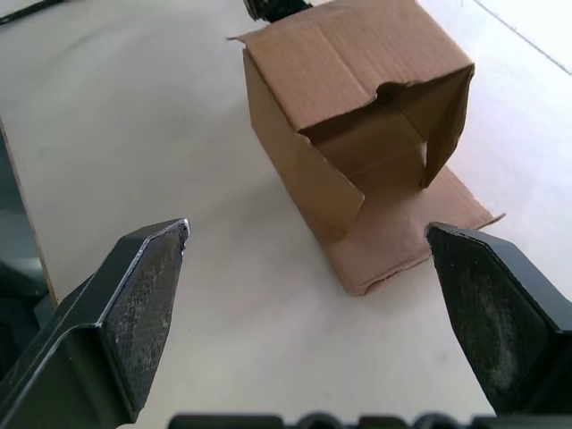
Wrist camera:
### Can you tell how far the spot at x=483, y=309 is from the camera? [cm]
The camera is 7.4 cm from the spot at x=483, y=309.

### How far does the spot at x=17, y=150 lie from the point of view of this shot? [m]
Approximately 0.239 m.

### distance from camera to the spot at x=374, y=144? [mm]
It's roughly 234 mm from the lens.

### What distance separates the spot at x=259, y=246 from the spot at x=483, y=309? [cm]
13.9 cm

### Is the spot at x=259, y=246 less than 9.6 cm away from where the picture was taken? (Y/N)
N.

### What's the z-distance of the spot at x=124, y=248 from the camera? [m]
Looks like 0.075 m.

